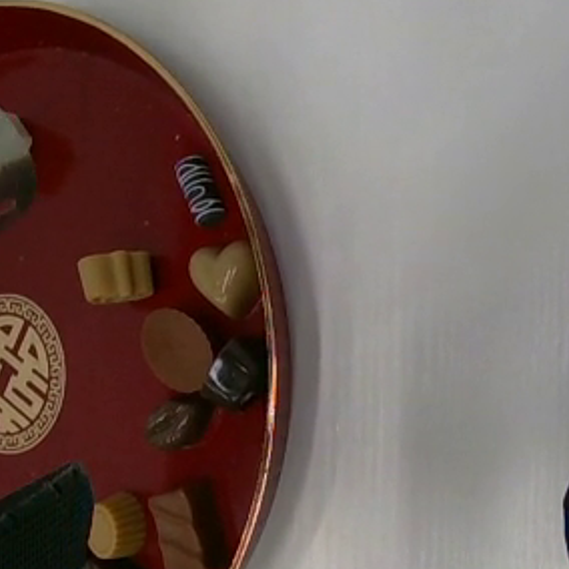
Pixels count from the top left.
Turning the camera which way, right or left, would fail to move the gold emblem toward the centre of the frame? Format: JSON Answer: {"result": "right"}
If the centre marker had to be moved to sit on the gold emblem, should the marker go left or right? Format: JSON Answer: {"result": "left"}
